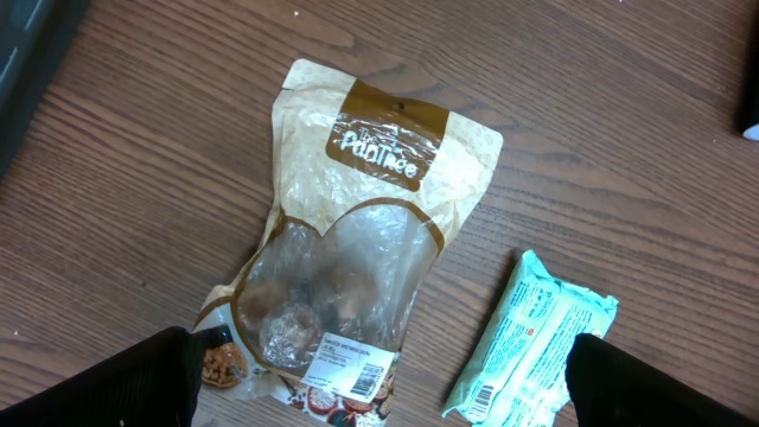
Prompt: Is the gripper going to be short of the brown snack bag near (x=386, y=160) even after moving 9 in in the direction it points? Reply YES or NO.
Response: NO

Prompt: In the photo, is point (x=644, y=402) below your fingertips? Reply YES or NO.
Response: YES

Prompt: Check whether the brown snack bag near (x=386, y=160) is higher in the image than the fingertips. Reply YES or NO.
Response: YES

